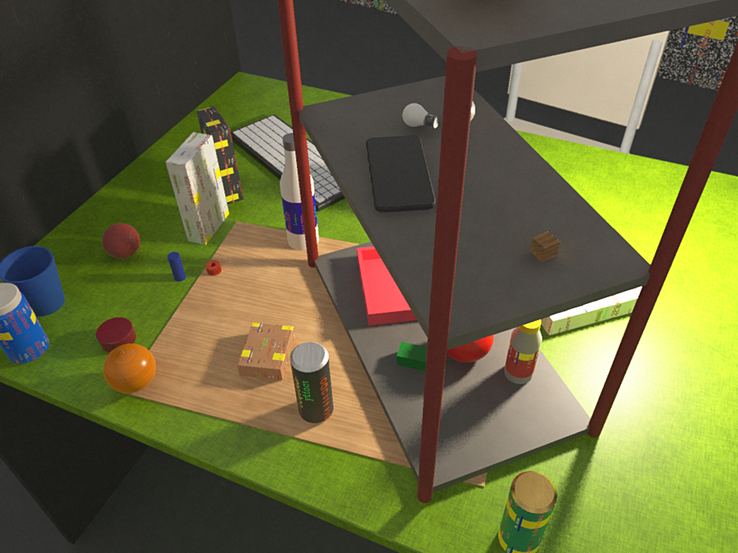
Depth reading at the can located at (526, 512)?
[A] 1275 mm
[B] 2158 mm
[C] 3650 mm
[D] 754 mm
[D]
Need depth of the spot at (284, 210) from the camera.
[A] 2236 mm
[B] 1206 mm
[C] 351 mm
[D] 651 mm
[B]
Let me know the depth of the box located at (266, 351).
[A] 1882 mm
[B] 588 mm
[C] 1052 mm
[C]
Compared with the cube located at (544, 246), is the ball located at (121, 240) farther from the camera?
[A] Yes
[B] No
[A]
